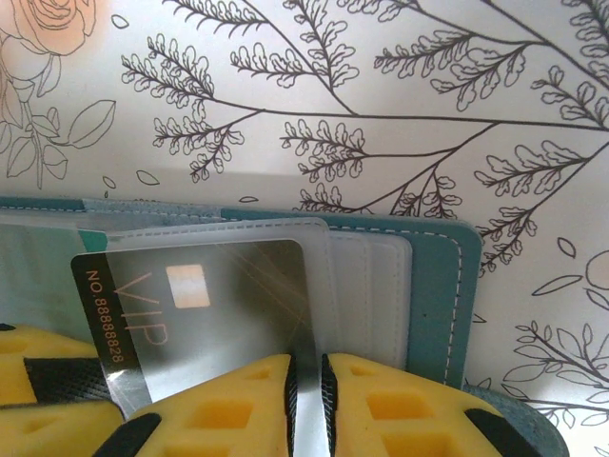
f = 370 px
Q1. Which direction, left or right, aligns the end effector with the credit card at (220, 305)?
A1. left

